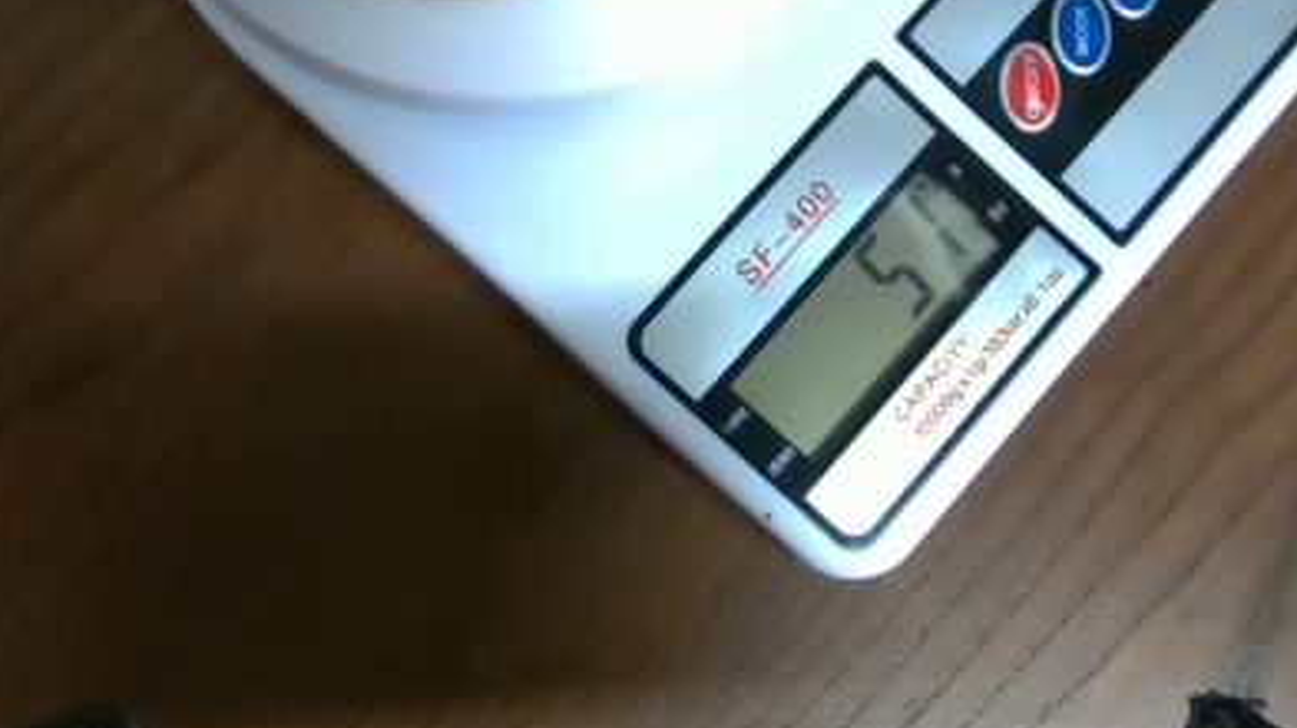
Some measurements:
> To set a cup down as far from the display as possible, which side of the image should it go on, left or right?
Left
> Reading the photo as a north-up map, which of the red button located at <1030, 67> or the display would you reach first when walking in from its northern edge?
The red button
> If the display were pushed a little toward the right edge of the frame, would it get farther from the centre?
Yes
